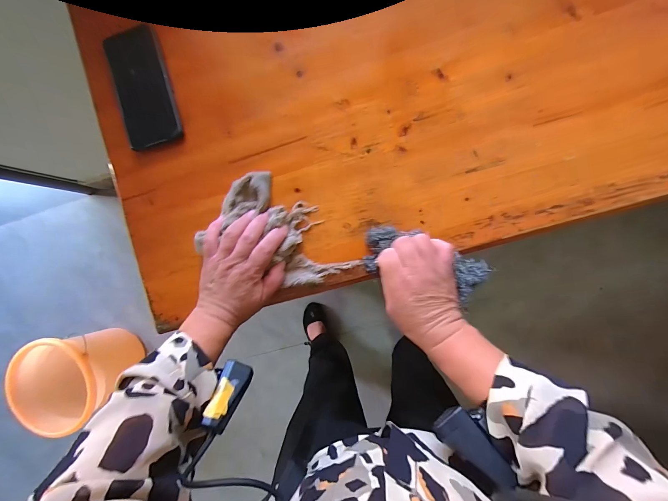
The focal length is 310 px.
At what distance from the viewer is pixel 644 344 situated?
3.148 ft

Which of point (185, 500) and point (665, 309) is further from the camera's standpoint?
point (665, 309)

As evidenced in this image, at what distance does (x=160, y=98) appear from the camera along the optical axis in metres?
0.414

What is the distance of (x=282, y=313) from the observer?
3.973 ft

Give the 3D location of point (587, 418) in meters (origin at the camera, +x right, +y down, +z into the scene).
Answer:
(0.202, 0.133, 0.244)

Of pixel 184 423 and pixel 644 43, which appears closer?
pixel 184 423

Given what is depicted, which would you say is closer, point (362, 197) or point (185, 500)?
point (185, 500)

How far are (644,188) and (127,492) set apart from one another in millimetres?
598

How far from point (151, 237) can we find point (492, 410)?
46.1cm

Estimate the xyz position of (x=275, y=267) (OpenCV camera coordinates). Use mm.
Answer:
(-75, 22, 393)

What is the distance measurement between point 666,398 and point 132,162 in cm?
148.3

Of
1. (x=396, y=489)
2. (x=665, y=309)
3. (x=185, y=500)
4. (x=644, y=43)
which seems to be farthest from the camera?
(x=665, y=309)

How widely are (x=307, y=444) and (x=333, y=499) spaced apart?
0.183 metres

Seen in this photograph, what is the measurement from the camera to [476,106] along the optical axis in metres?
0.382

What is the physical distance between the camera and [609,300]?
39.80 inches

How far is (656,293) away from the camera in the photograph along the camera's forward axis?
0.944 metres

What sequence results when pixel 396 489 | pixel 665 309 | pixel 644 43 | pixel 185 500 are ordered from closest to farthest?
pixel 396 489 → pixel 185 500 → pixel 644 43 → pixel 665 309

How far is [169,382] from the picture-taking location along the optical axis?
0.954 ft

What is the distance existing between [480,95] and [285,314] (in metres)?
1.014

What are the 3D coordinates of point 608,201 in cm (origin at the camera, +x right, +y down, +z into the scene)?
(33.1, -5.9, 37.0)

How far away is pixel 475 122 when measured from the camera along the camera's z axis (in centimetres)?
38.3

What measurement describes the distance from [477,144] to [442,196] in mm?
76

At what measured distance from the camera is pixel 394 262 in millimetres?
342
